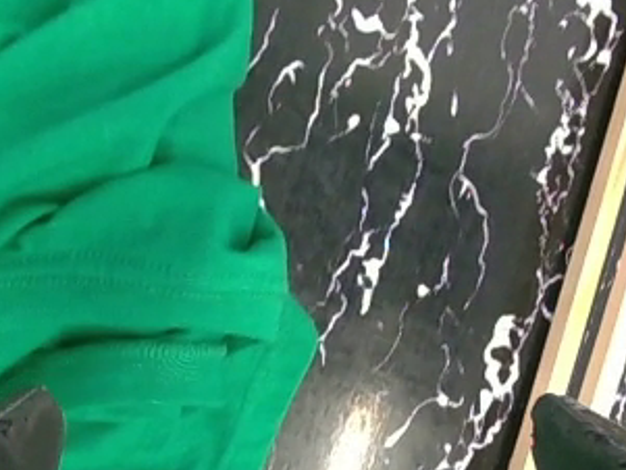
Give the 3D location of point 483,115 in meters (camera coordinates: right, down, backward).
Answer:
(0.088, -0.061, -0.425)

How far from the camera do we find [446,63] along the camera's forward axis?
41.5 centimetres

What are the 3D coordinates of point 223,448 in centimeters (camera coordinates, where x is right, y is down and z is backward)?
(-3.9, 9.4, -35.1)

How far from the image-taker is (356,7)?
0.393 m

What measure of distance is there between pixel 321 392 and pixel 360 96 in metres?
0.142

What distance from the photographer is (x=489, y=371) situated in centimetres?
42.4

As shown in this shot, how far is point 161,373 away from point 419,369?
160 millimetres

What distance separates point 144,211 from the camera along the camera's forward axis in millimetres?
258

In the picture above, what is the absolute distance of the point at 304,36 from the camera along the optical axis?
0.381m

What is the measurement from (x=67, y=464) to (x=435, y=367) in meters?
0.186

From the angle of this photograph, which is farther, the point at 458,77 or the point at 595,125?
the point at 595,125

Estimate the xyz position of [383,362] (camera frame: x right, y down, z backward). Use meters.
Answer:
(0.035, 0.063, -0.396)

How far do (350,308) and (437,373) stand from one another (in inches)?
2.41

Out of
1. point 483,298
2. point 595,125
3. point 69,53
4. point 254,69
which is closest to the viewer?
point 69,53

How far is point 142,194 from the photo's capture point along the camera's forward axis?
258 millimetres

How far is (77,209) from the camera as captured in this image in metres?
0.252

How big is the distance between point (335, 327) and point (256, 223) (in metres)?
0.100

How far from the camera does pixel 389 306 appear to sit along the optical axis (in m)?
0.398

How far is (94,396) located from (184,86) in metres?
0.112

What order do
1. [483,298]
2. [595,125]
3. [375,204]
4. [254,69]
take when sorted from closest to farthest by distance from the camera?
[254,69] → [375,204] → [483,298] → [595,125]

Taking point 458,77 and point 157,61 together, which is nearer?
point 157,61

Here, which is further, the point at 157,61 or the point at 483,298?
the point at 483,298

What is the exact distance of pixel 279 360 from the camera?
0.345 metres
